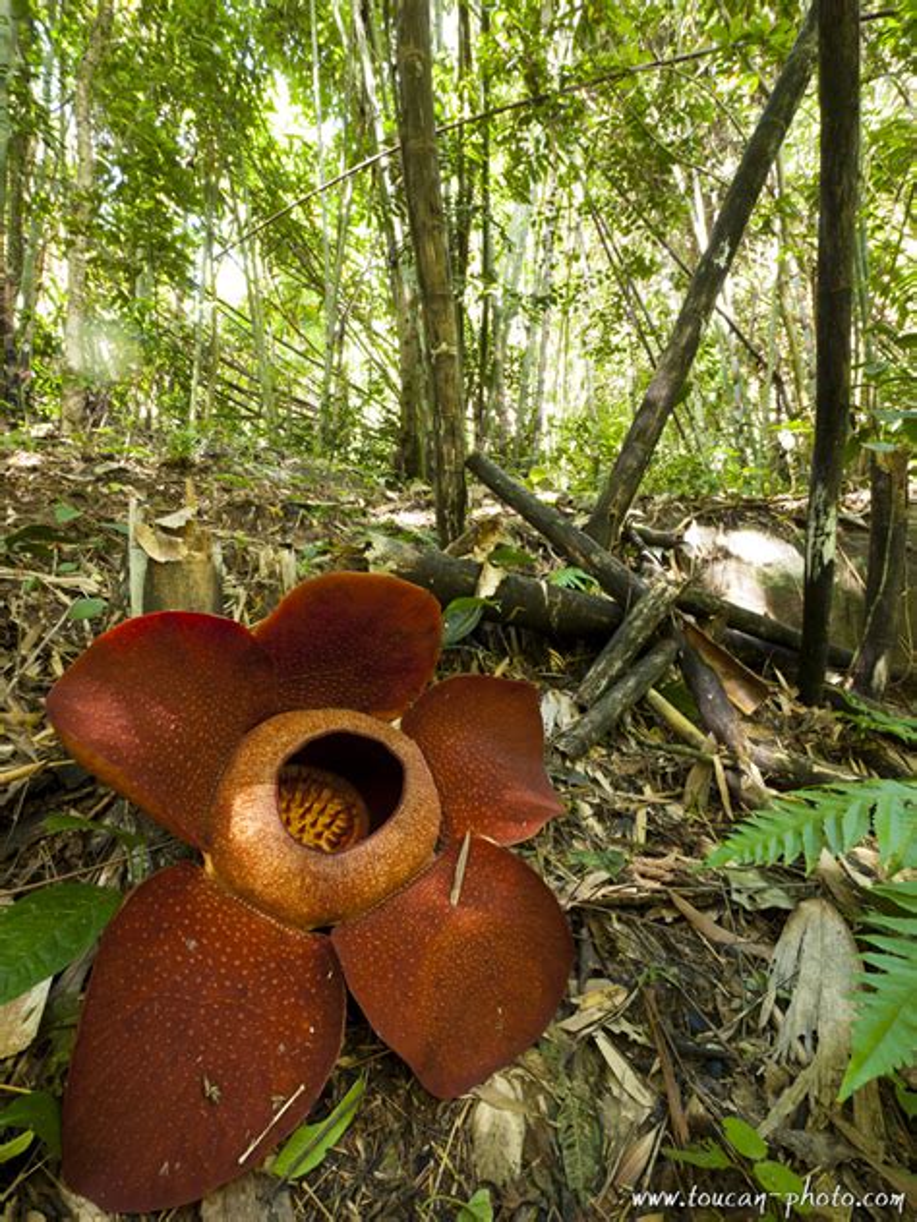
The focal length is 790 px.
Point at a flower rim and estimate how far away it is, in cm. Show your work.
Pixel: (304, 867)
Opposite edges: (211, 840), (440, 813)
Span in pixels = √((440 − 211)² + (840 − 813)²) = 231 px
Real span ≈ 25.8 cm
Distance = focal length × real span / span in pixels = 790 × 25.8 / 231 = 88.2 cm
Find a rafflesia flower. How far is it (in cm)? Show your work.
Pixel: (298, 871)
Opposite edges: (182, 1201), (409, 586)
Span in pixels = √((409 − 182)² + (1201 − 586)²) = 656 px
Real span ≈ 73.0 cm
Distance = focal length × real span / span in pixels = 790 × 73.0 / 656 = 87.9 cm
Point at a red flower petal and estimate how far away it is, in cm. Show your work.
Pixel: (196, 1045)
Opposite edges: (118, 1211), (258, 913)
Span in pixels = √((258 − 118)² + (1211 − 913)²) = 329 px
Real span ≈ 31.6 cm
Distance = focal length × real span / span in pixels = 790 × 31.6 / 329 = 75.9 cm
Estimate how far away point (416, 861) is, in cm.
92.7
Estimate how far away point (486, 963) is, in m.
0.872
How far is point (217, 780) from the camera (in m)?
0.940
